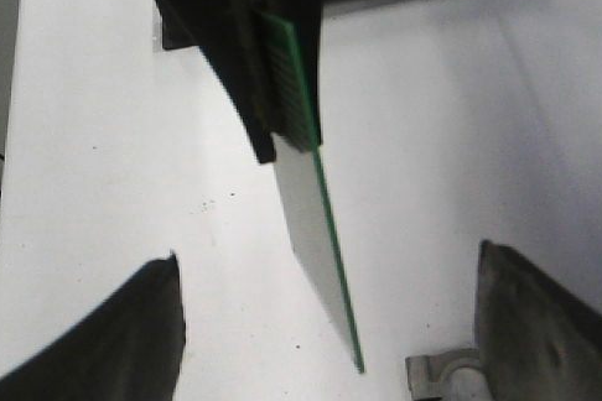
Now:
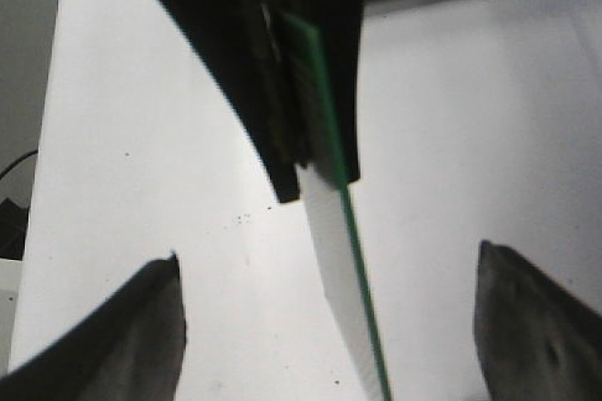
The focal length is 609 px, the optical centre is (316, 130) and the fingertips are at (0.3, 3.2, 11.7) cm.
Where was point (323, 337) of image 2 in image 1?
[285, 307]
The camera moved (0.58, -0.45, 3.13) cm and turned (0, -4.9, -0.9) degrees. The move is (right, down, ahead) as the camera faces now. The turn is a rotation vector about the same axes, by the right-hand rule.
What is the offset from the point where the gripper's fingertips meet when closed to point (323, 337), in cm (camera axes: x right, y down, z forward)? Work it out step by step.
In image 1: (285, 307)
Lens distortion: small
Corrected for the turn = (285, 307) rotated by (0, 4.9, 0.9) degrees = (334, 307)
Shift in y = 307 - 337 = -30 px
Pixels from centre = 307 - 130 = 177 px
Depth = (focal length * move down - pixels from centre * move ahead) / shift = (609 * (-0.45) - 177 * 3.13) / (-30) = (-274.05 - 554.01) / (-30) = -828.06 / (-30) = 27.6 cm
Right of the camera = (x - centre x) * depth / focal length = (323 - 316) * 27.6 / 609 = 0.3 cm
Down from the camera = (y - centre y) * depth / focal length = (337 - 130) * 27.6 / 609 = 9.4 cm
Offset = (right, down, depth) - fingertips = (0.3, 9.4, 27.6) - (0.3, 3.2, 11.7) = (0.0, 6.2, 15.9) cm
Between the fingers? no
